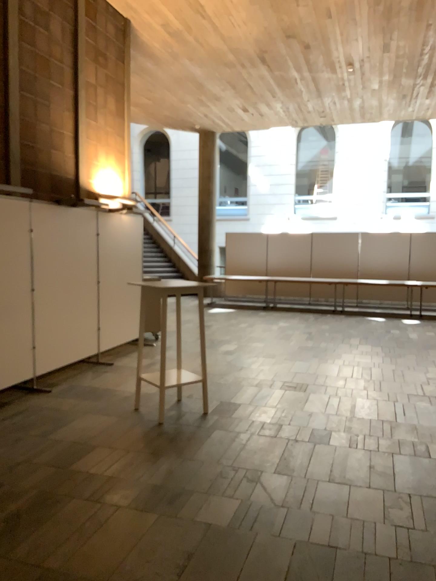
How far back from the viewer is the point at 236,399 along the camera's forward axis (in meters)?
4.64

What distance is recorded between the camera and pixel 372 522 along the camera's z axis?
2.67 m

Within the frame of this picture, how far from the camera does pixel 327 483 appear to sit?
309 centimetres

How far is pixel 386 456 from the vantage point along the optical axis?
3.51 m

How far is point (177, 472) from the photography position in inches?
126

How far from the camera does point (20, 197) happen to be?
4.80 metres

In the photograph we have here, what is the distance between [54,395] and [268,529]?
2826 millimetres

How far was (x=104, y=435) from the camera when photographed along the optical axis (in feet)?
12.4

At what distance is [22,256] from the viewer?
480 centimetres

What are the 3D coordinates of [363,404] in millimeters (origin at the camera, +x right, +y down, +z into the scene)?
(1360, 1115, 4535)

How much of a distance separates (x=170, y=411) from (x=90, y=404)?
2.47ft

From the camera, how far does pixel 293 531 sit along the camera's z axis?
2.57m

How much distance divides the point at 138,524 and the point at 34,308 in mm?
2913

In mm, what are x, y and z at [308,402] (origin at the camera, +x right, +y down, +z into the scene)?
(863, 1107, 4590)

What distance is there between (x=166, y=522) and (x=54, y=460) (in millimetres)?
1109

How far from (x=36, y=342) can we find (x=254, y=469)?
2.80 meters

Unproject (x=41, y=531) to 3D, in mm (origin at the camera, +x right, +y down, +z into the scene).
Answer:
(-925, 1298, 2562)
